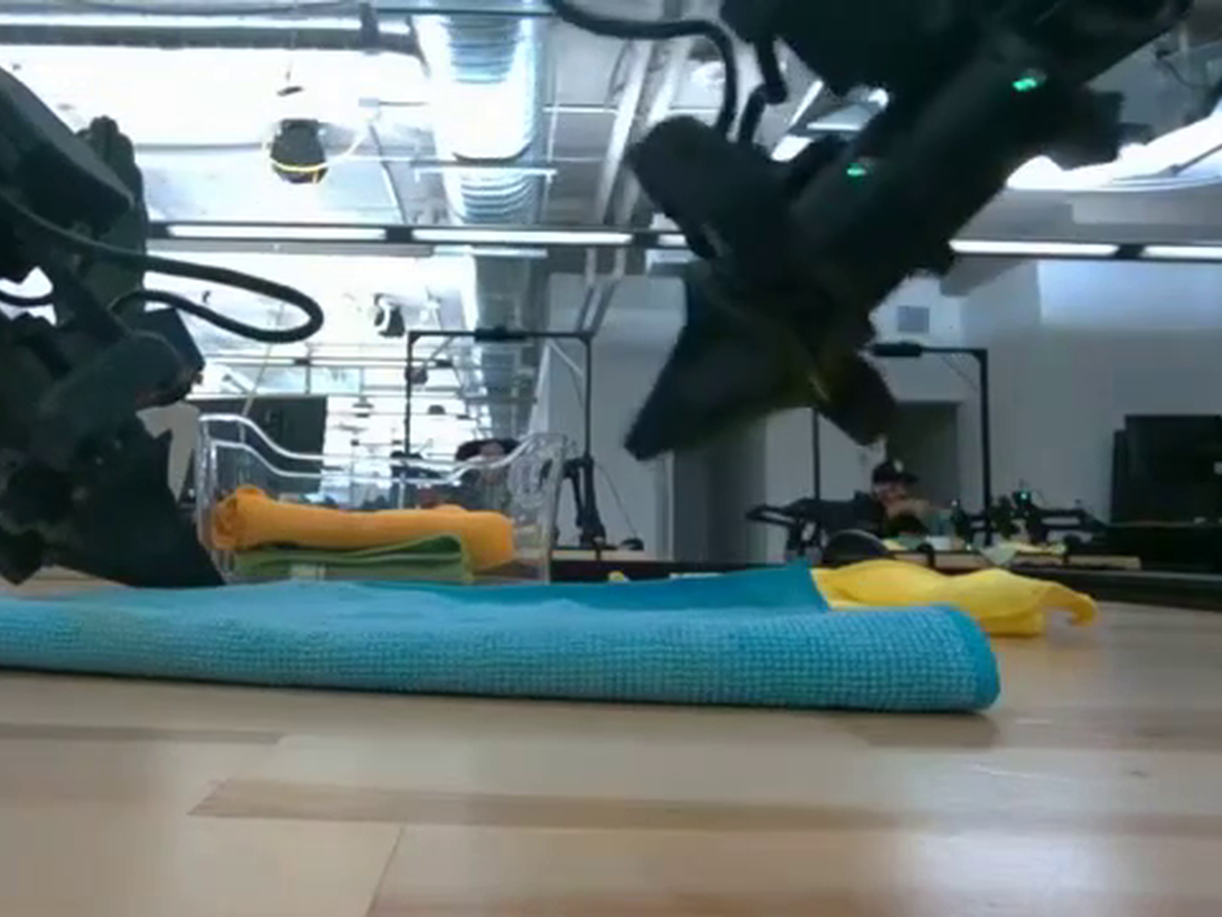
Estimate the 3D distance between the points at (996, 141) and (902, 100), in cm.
3.8
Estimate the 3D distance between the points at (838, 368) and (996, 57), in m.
0.127
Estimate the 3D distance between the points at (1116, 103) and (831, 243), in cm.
11.8
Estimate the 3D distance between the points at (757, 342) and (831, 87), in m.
0.109
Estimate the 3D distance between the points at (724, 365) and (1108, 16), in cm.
19.1
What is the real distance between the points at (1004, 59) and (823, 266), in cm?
9.4
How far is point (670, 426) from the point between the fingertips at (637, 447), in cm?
2.2
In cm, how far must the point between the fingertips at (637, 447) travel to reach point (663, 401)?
2.5
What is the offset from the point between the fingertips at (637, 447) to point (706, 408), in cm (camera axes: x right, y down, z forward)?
2.4, -1.5, -2.3
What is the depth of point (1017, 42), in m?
0.305
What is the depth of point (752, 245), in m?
0.271
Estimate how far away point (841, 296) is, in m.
0.314
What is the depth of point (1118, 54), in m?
0.319
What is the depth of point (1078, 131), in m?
0.312
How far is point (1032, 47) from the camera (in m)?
0.302
